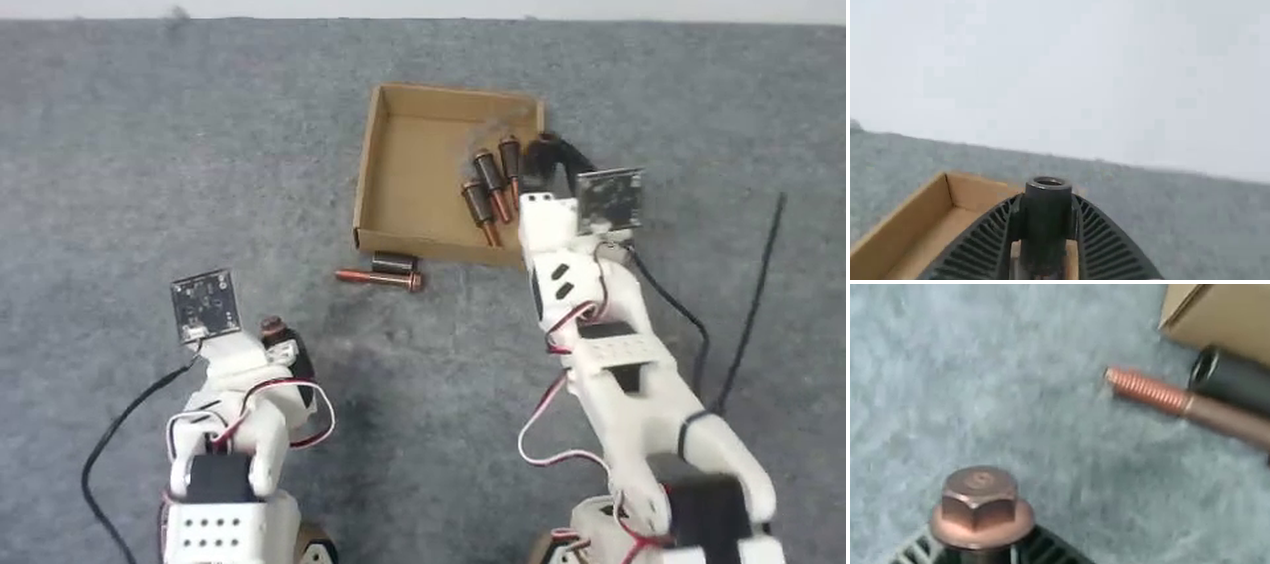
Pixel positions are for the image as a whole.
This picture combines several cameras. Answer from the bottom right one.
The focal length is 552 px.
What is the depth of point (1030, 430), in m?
0.177
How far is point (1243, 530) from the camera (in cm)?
18.2
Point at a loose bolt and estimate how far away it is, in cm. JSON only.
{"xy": [1209, 409], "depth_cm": 18.6}
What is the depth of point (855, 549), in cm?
15.4
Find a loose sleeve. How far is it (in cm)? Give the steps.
Pixel: (1246, 382)
Edge pixels: (1239, 408), (1256, 362)
Size in the image = sqrt((1256 - 1239)^2 + (408 - 362)^2) = 49 px
True size: about 1.6 cm
Distance = focal length * true size / size in the image = 552 * 1.6 / 49 = 18.0 cm
